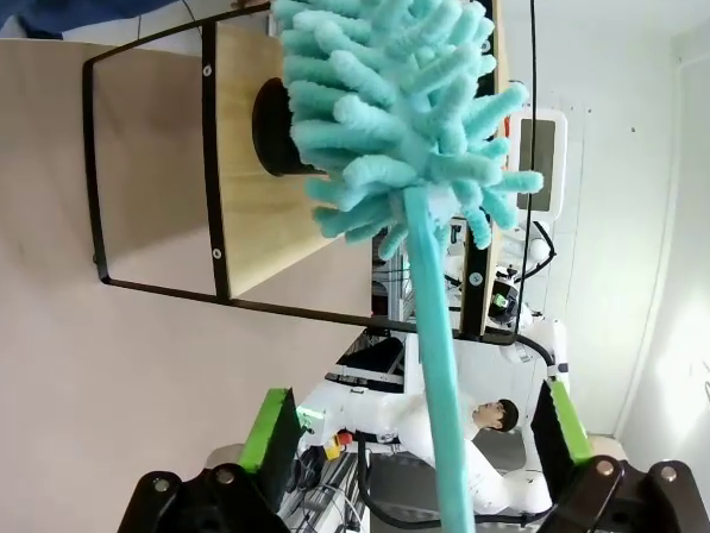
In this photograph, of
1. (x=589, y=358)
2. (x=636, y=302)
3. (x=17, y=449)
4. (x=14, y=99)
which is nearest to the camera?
(x=14, y=99)

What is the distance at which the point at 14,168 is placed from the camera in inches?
10.27

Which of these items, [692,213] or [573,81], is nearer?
[692,213]

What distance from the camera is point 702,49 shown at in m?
2.055

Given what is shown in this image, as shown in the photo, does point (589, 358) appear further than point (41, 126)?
Yes

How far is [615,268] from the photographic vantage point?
10.584 feet

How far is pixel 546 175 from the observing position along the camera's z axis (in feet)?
1.533

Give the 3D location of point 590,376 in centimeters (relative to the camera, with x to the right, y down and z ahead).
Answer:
(223.1, 103.4, 357.8)

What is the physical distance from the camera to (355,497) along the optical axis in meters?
1.279

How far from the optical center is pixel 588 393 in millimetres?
3630

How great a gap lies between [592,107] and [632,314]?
1.815 m

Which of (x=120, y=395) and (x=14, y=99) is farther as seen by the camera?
(x=120, y=395)

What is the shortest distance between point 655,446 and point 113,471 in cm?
377.4

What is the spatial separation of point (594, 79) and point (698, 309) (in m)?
1.956

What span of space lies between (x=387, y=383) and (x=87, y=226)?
213.7cm

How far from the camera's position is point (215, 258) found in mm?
301

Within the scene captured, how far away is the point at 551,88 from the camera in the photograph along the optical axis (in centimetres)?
305.9

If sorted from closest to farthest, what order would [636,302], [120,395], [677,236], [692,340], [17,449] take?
1. [17,449]
2. [120,395]
3. [692,340]
4. [677,236]
5. [636,302]

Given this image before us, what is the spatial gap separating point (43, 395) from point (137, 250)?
177 millimetres

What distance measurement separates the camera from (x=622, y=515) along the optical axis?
0.080 metres

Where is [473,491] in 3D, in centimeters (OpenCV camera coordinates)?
(28.1, 53.3, 90.0)

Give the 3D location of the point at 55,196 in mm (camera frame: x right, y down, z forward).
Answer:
(-258, -61, 305)

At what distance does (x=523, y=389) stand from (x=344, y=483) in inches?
129.28
